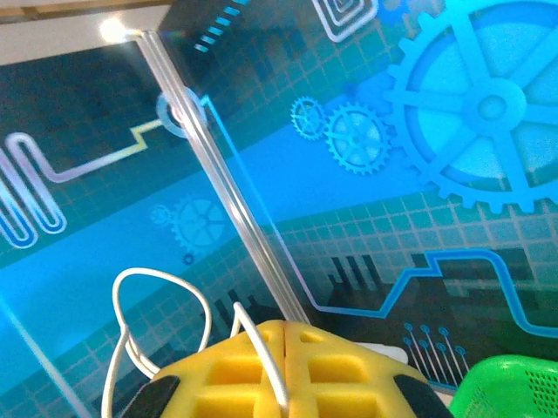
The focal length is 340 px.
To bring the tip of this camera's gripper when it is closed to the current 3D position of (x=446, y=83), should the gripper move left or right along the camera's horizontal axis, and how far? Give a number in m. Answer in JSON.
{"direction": "right", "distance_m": 0.214}

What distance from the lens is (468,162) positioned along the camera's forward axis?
46.4 cm

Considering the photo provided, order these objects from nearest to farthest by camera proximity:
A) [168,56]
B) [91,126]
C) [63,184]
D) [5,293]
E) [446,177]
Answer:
[446,177] → [5,293] → [63,184] → [91,126] → [168,56]

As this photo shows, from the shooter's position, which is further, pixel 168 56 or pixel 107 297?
pixel 168 56

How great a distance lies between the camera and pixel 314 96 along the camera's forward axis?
1.930ft

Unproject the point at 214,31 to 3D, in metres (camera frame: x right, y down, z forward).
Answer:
(-0.130, -0.360, 0.674)

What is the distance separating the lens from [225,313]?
0.836 metres

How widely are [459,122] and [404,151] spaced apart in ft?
0.298

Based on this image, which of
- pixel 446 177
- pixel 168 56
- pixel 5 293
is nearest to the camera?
pixel 446 177

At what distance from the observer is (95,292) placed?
67.8 centimetres

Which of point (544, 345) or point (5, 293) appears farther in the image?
point (5, 293)

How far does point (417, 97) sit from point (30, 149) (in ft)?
2.265

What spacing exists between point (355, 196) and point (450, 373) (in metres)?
0.400

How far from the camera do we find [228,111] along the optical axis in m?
0.760

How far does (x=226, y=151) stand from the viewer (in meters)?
0.836

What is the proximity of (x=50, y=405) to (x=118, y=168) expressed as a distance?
46.6 cm

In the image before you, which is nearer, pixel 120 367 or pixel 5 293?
pixel 5 293

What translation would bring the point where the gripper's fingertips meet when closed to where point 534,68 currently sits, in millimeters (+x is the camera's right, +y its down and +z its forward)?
(278, -193, 278)

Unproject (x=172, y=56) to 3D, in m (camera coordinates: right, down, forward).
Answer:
(-0.256, -0.371, 0.803)

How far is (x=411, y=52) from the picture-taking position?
1.473ft

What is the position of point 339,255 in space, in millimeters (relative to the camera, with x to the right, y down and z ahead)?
(127, 92, 734)

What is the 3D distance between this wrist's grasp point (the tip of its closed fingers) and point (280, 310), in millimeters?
872

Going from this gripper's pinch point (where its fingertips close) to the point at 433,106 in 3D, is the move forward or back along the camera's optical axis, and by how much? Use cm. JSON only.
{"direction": "forward", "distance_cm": 36.9}

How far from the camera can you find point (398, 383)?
0.061 m

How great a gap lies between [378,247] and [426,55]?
1.121 feet

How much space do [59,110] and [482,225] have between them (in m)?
0.796

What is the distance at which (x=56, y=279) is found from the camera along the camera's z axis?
0.642 m
